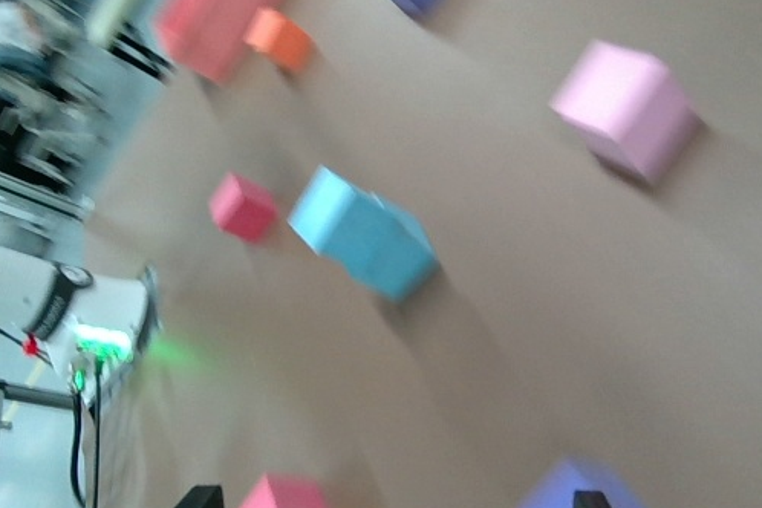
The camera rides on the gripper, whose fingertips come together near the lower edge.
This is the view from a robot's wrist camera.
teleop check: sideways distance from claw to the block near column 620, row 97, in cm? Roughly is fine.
right: 13 centimetres

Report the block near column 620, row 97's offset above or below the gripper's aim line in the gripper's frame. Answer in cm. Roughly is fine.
up: 16 centimetres

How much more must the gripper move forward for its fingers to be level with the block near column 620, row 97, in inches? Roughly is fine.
10 inches

